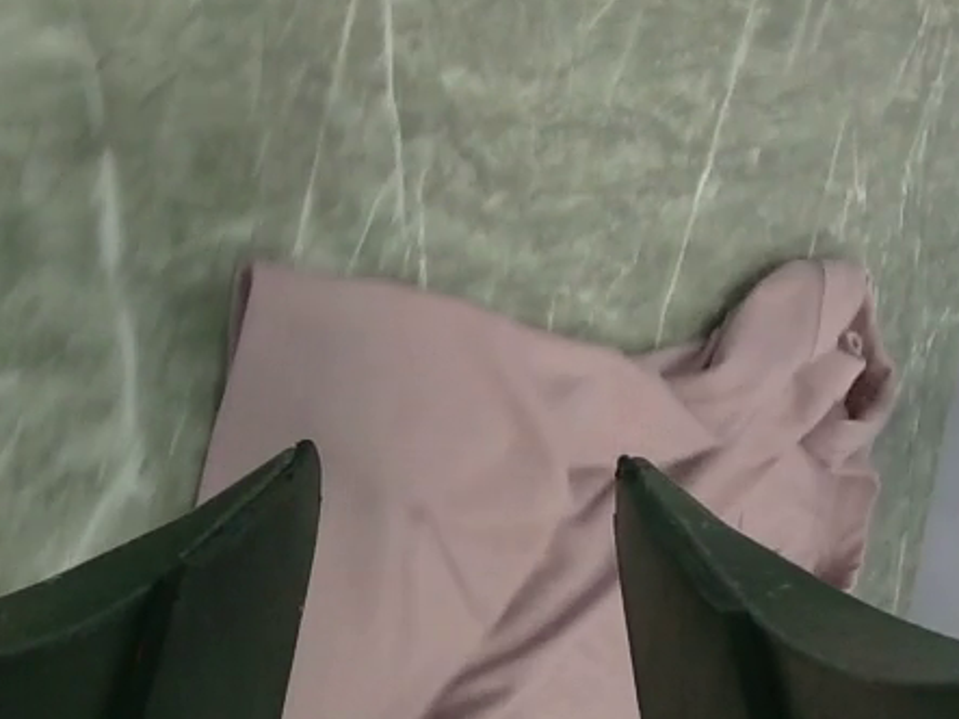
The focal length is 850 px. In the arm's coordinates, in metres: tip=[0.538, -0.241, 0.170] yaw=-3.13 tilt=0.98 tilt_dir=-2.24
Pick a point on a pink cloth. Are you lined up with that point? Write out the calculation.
Pink cloth: pixel (462, 704)
Spot straight below the gripper: (155, 361)
Gap right in the image ≈ 0.126 m
Gap up in the image ≈ -0.167 m
Image right, in the arm's axes = (cos(yaw), sin(yaw)) = (cos(-3.13), sin(-3.13)) = (-1.000, -0.012)
Image up, in the arm's axes = (-sin(yaw), cos(yaw)) = (0.012, -1.000)
Move = gap right × image right + gap up × image up = 0.126 × (-1.000, -0.012) + (-0.167) × (0.012, -1.000) = (-0.128, 0.165) m
Target = tip + move = (0.538, -0.241) + (-0.128, 0.165) = (0.410, -0.076) m
Distance to move = √((-0.128)² + 0.165²) = 0.209 m
Lined up (within 0.02 m)? 0.209 ≥ 0.02, so no
